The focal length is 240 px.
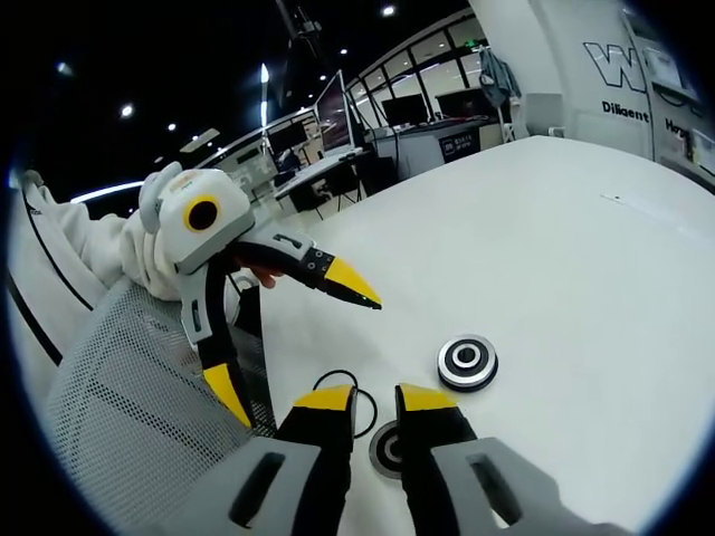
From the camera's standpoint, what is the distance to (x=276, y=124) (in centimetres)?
386.0

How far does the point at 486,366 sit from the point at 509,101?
2216 millimetres

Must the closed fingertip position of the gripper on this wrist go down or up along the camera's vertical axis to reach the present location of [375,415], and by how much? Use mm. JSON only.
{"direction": "down", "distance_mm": 43}

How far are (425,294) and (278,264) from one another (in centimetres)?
14.6

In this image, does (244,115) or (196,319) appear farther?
(244,115)

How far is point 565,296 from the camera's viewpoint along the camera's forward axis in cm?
16.3

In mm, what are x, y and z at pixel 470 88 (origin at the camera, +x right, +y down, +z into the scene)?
(1109, -1999, 1769)

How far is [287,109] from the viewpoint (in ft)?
11.940

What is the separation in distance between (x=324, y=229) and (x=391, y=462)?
0.456m

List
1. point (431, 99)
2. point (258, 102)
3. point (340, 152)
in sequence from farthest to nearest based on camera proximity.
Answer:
point (258, 102) → point (431, 99) → point (340, 152)

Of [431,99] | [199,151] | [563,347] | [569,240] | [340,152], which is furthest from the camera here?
[199,151]

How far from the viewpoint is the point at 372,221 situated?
44.2cm

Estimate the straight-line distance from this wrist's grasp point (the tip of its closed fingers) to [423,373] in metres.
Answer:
0.061

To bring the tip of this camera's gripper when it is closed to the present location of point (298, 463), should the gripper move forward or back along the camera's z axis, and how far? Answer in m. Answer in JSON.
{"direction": "back", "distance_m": 0.076}

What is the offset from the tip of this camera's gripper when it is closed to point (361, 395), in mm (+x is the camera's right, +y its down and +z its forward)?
(-9, 35, 46)

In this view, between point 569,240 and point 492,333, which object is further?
point 569,240

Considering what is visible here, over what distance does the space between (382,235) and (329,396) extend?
31.3cm

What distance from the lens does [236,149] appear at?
3.915m

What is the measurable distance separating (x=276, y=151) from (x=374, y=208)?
2.742 metres

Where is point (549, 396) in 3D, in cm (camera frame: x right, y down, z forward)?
(12.4, 8.4, 11.0)

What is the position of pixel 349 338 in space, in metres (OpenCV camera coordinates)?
(-0.018, 0.064, 0.227)

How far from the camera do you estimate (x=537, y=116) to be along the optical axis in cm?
121.6

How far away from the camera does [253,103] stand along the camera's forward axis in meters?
2.973

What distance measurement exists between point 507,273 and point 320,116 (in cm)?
79.7

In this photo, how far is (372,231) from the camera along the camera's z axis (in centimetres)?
40.4

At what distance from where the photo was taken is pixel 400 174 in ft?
6.877

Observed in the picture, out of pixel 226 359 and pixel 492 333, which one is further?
pixel 492 333
